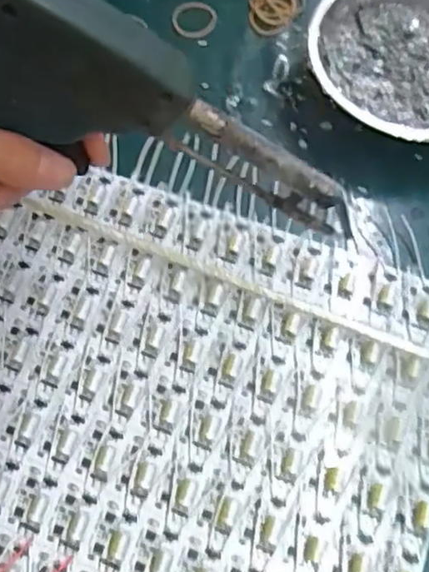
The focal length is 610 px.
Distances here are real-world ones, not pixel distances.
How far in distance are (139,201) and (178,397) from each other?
4.76 inches

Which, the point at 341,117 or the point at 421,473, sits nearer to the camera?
the point at 421,473

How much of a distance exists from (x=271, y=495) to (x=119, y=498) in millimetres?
78

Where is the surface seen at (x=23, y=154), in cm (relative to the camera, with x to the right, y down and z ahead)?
(-7.9, -5.4, 24.5)

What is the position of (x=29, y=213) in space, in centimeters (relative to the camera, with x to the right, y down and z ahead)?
(-11.5, -4.4, 36.6)

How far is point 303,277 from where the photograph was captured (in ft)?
1.18

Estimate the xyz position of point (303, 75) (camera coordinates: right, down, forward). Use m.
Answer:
(0.059, -0.142, 0.417)

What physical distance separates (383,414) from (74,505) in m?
0.17

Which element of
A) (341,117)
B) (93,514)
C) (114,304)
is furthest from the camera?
(341,117)

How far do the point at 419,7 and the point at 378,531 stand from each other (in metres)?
0.32

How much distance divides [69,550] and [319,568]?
4.88 inches

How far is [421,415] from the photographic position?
33.9cm

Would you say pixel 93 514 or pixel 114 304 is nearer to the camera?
pixel 93 514

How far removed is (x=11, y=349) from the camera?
0.34 m

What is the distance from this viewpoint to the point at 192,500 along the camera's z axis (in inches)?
12.50

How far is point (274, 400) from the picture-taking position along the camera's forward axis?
33.8 cm

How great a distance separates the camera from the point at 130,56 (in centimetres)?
22.0

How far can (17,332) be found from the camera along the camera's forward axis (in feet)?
1.12

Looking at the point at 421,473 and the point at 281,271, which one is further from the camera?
the point at 281,271

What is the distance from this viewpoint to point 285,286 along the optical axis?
36.2 centimetres

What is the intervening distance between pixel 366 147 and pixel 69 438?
10.19 inches

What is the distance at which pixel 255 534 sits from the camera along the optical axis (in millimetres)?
315

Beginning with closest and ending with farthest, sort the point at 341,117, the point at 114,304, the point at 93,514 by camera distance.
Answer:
the point at 93,514 < the point at 114,304 < the point at 341,117
